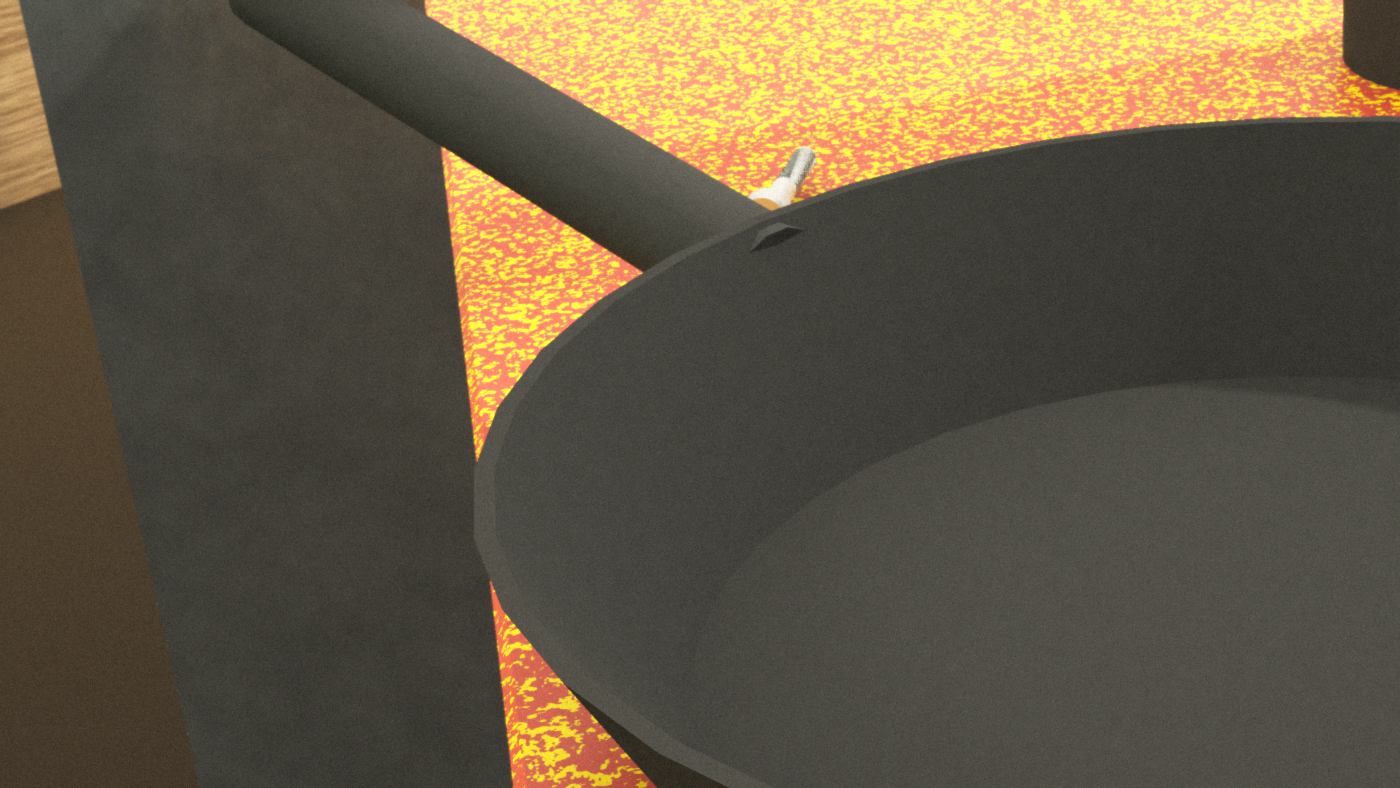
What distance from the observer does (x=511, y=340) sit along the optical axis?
19.48 inches

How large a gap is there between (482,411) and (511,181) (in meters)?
0.046

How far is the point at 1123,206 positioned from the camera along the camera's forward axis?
0.438 m

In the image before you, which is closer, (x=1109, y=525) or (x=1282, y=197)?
(x=1109, y=525)

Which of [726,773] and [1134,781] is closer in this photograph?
[726,773]

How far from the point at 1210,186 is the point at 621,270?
0.143 meters

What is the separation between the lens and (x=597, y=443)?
37.1 centimetres

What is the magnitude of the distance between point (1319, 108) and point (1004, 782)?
299mm

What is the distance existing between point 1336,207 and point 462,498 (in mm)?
1127

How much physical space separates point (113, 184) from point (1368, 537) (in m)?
1.136

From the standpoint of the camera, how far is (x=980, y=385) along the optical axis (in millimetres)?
429

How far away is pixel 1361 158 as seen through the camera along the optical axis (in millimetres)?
432

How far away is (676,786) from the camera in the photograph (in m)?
0.279

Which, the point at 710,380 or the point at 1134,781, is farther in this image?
the point at 710,380

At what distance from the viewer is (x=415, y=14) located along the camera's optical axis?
49.1 cm

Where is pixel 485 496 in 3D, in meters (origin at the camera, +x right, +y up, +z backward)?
(-0.030, -0.014, -0.330)

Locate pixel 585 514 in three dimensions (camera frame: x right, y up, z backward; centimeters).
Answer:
(-1.7, -1.8, -35.7)

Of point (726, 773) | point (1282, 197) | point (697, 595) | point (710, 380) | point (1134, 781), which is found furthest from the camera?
point (1282, 197)

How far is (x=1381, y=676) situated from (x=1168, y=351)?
10.8 centimetres

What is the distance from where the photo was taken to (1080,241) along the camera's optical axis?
43.7 cm

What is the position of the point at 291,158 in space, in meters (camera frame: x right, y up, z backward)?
(-0.247, 0.142, -1.413)

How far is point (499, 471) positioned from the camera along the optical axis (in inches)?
13.34

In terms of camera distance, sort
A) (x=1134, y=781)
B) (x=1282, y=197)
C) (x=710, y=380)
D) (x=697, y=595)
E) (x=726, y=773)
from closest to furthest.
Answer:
(x=726, y=773)
(x=1134, y=781)
(x=697, y=595)
(x=710, y=380)
(x=1282, y=197)
